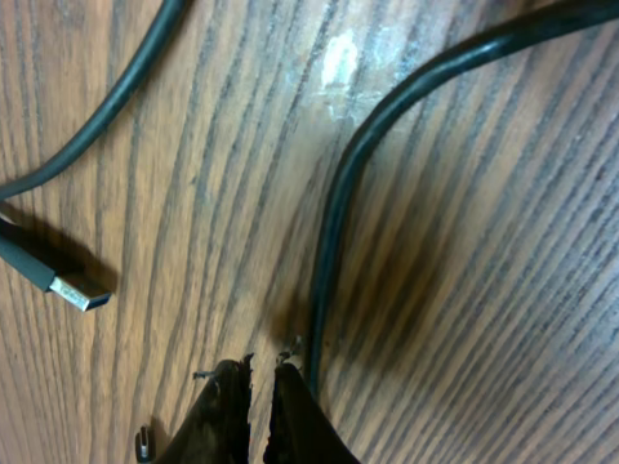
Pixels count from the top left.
Please determine how far apart the plug near x=74, y=286 and the spot at x=112, y=89 are. Use a full sentence. Answer: The distance from the plug near x=74, y=286 to the spot at x=112, y=89 is 5.8 centimeters.
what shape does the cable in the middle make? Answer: a long curve bending to the right
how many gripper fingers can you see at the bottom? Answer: there are two black gripper fingers.
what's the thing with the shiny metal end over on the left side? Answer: it's a black usb connector on a cable.
Check whether the distance from the camera to the plug near x=74, y=286 is below 7 centimeters. Answer: no
